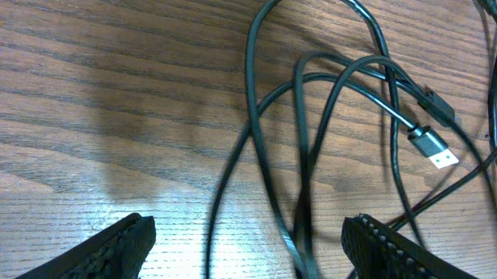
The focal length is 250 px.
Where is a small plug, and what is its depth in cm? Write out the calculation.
Position in the image: (425, 139)
Edges: (424, 155), (441, 138)
Apparent span = sqrt((441 - 424)**2 + (155 - 138)**2) = 24 px
True span ~ 1.7 cm
Depth = focal length * true span / apparent span = 250 * 1.7 / 24 = 17.7 cm
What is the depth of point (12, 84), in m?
0.114
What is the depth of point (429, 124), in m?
0.186
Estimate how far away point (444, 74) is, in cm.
18.4
